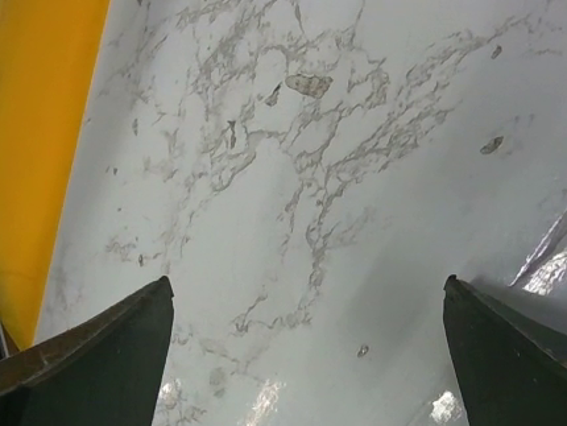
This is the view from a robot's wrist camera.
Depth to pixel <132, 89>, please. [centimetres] Around 32.7 cm.
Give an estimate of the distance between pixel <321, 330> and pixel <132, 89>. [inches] Approximately 8.4 in.
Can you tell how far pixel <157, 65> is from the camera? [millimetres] Roughly 306 mm from the viewpoint.
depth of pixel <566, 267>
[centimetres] Depth: 12.8 cm.
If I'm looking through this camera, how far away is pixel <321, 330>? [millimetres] Estimated at 188 mm.
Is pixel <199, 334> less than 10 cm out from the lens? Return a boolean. False
